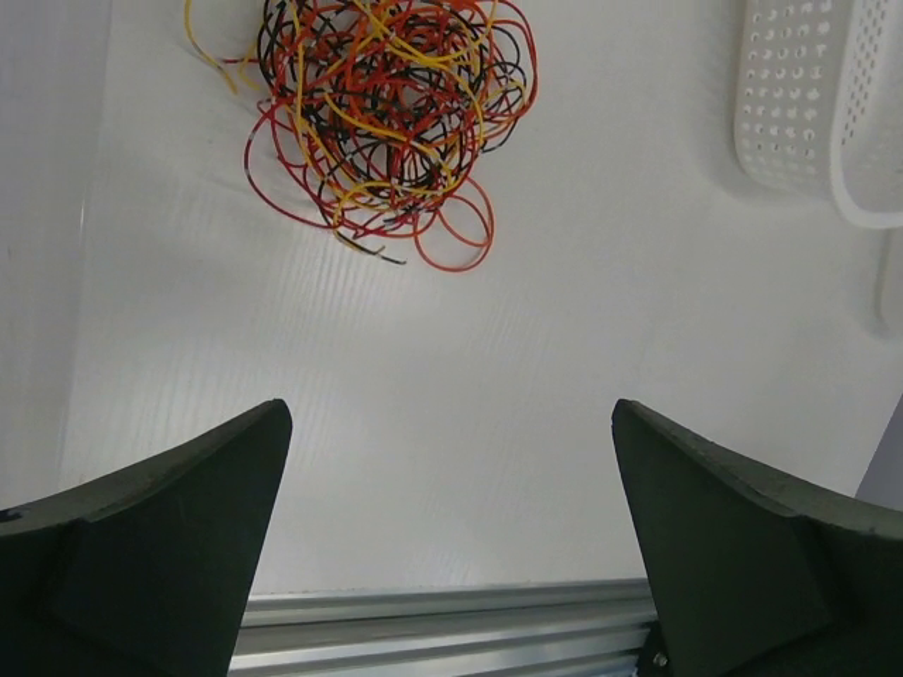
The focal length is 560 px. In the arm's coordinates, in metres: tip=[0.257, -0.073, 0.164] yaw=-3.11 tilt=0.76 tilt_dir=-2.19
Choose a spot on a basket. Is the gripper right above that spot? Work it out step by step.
Basket: pixel (820, 90)
Going straight down, the gripper lands at: (299, 302)
Offset right in the image ≈ 0.295 m
Offset up in the image ≈ 0.109 m
Image right, in the arm's axes = (cos(yaw), sin(yaw)) = (cos(-3.11), sin(-3.11)) = (-1.000, -0.032)
Image up, in the arm's axes = (-sin(yaw), cos(yaw)) = (0.032, -1.000)
Move = offset right × image right + offset up × image up = 0.295 × (-1.000, -0.032) + 0.109 × (0.032, -1.000) = (-0.292, -0.118) m
Goal = tip + move = (0.257, -0.073) + (-0.292, -0.118) = (-0.035, -0.191) m
Distance to move = √((-0.292)² + (-0.118)²) = 0.315 m
Lined up (within 0.02 m)? 0.315 ≥ 0.02, so no
